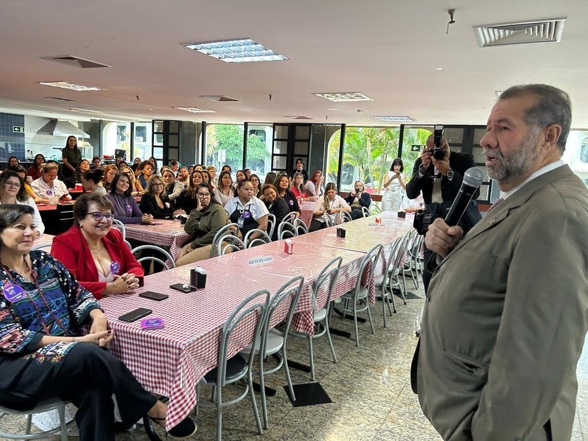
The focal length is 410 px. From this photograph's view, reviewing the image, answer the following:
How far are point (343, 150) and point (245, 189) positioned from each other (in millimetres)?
8477

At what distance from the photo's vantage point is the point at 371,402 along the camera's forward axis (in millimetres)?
2797

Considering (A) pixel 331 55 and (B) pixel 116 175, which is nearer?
(A) pixel 331 55

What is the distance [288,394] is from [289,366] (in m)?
0.43

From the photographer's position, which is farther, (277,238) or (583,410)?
(277,238)

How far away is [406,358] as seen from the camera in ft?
11.5

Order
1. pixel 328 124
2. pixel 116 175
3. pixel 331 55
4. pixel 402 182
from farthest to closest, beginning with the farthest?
1. pixel 328 124
2. pixel 402 182
3. pixel 116 175
4. pixel 331 55

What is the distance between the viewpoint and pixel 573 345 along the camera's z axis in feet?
3.11

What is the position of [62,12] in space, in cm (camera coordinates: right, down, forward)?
(-191, -171, 340)

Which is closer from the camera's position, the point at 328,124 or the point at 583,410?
the point at 583,410

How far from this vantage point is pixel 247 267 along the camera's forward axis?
3215 mm

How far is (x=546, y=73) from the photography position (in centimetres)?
461

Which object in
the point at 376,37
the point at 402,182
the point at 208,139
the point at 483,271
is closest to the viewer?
the point at 483,271

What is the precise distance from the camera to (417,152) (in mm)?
12195

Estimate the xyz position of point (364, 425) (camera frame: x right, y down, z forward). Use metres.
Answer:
(0.43, 1.26, 2.52)

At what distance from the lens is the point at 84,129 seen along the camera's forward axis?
62.1ft

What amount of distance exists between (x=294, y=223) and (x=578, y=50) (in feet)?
13.0

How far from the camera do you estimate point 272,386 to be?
291 centimetres

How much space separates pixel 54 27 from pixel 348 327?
13.2 ft

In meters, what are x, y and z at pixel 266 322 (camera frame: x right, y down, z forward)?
(-0.16, 0.59, 2.37)

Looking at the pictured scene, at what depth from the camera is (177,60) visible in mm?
4984

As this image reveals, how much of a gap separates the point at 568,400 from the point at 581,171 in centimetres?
1231

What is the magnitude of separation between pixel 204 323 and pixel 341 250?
7.54 ft
